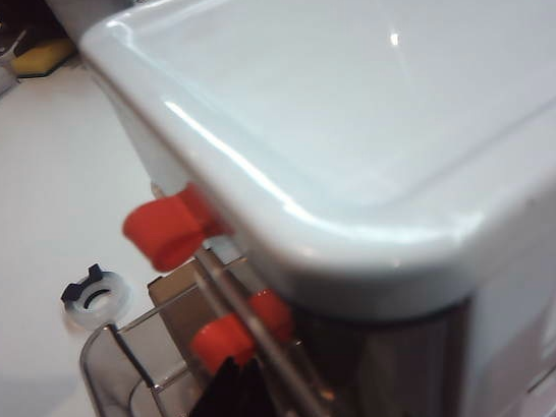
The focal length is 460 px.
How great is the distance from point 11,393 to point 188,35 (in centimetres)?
33.8

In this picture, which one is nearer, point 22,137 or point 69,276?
point 69,276

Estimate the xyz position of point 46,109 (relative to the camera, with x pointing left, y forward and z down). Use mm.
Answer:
(358, 723, -154)

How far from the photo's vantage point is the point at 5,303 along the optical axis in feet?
1.369

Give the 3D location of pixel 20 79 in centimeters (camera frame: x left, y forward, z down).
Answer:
(46.7, 84.8, -23.4)

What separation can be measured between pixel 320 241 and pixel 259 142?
0.025 m

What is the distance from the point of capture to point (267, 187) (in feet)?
0.212

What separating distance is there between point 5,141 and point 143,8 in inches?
25.07

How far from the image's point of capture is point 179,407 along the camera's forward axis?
0.673ft

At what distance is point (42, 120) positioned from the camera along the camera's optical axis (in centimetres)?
69.6

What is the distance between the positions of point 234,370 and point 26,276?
16.24 inches

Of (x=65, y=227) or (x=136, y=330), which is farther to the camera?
(x=65, y=227)

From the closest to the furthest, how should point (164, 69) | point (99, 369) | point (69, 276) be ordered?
point (164, 69) < point (99, 369) < point (69, 276)

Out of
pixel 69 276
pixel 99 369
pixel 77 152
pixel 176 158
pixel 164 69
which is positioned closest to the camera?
pixel 176 158

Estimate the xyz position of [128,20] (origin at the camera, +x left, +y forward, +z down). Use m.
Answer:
(0.042, 0.130, -0.053)

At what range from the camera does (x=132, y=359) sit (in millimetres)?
200

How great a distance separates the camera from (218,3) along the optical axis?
0.429ft

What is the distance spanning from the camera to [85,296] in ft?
1.281

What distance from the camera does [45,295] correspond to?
0.415 m

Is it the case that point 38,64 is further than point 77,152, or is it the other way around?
point 38,64

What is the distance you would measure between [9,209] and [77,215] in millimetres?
98

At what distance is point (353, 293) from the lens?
5.4 cm

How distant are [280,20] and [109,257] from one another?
0.370 meters
